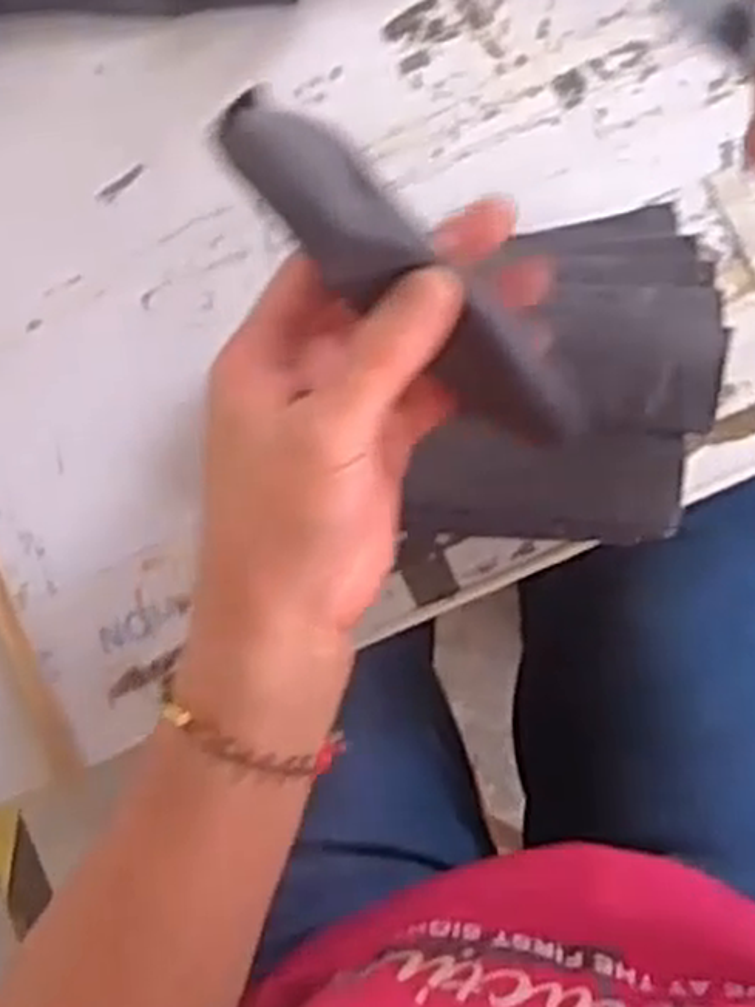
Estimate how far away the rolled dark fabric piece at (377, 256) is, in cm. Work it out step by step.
Edge pixels: (228, 105), (560, 441)
Real size ≈ 14.6 cm
Size in the image = √((560 − 228)² + (441 − 105)²) = 472 px
Focal length ≈ 1210 px
Distance = focal length × real size / size in the image = 1210 × 14.6 / 472 = 37.4 cm
